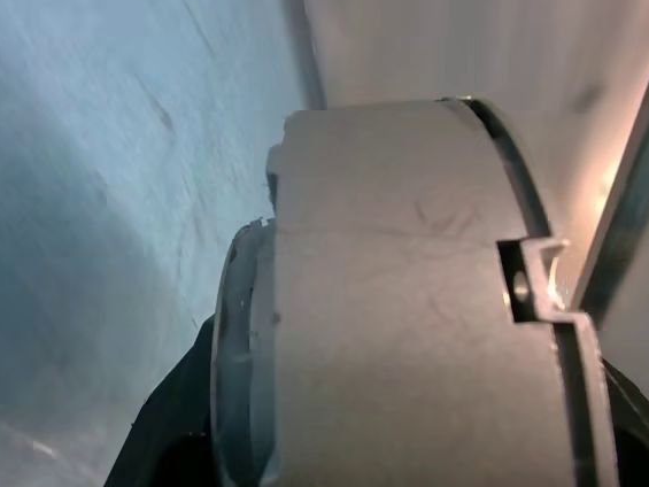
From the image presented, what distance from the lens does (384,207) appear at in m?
0.066

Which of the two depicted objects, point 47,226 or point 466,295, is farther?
point 47,226

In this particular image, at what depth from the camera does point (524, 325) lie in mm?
60

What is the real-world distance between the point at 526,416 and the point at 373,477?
2.1 cm

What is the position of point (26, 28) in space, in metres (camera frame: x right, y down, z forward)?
(-0.094, -0.068, 0.140)

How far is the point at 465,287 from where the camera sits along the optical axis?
0.061m

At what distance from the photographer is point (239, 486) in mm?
63

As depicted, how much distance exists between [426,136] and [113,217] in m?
0.144

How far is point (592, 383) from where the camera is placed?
0.197 ft

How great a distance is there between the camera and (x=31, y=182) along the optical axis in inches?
5.39

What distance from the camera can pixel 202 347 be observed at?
0.256 ft

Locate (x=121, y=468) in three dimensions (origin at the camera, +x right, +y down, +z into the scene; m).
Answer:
(-0.028, 0.031, 0.062)

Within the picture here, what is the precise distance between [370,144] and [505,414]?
44mm

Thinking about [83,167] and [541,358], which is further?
[83,167]

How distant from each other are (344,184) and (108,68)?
0.157 metres

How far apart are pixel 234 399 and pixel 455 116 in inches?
2.23

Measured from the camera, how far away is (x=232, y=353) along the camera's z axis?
0.066 metres

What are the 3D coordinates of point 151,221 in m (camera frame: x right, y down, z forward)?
(-0.079, -0.010, 0.206)

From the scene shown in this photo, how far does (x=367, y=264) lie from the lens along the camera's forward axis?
0.062 meters

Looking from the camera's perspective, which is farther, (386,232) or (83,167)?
(83,167)

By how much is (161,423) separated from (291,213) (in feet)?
0.118
